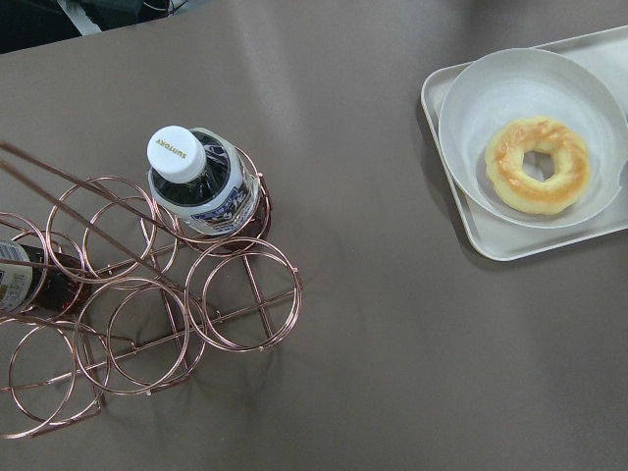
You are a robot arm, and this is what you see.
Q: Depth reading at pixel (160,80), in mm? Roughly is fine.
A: Looks like 509 mm.
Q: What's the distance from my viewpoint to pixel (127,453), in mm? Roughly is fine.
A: It's 426 mm away.
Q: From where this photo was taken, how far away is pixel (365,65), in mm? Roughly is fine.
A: Around 513 mm.
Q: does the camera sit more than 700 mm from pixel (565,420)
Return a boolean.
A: false
